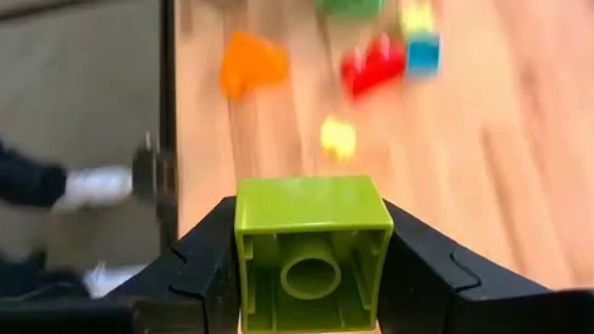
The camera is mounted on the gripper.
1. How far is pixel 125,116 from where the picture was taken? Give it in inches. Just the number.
54.1
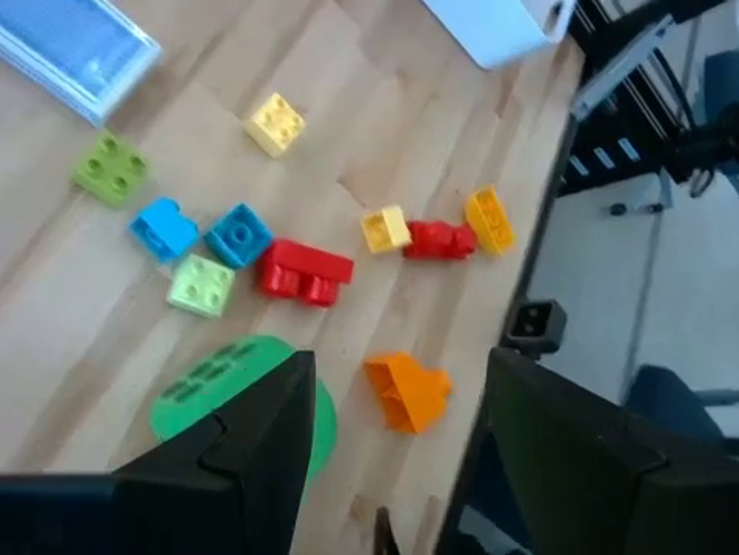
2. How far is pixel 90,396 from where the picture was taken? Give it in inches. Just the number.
11.2
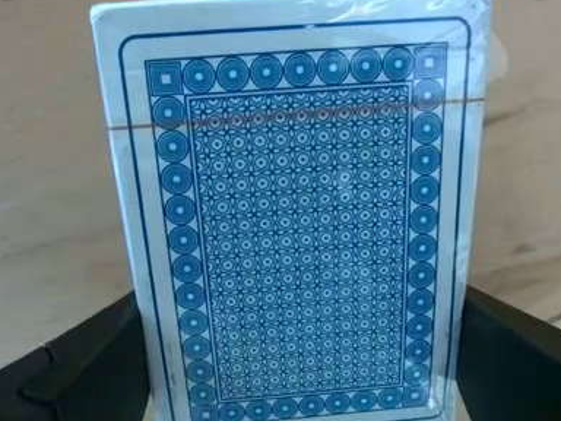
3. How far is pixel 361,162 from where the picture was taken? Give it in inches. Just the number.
3.1
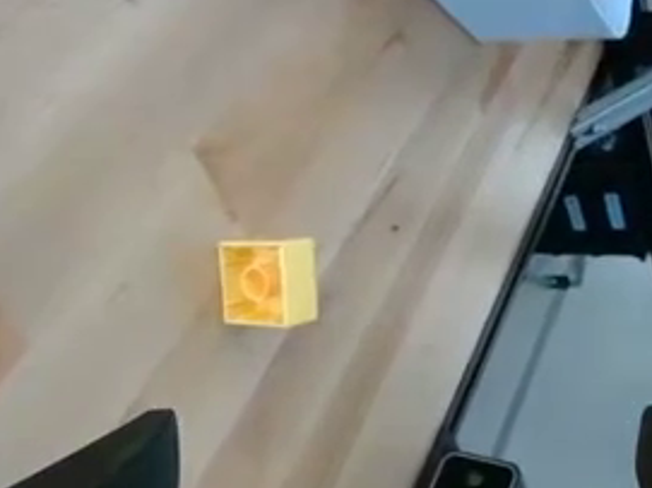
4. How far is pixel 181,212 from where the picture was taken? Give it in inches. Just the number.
11.3
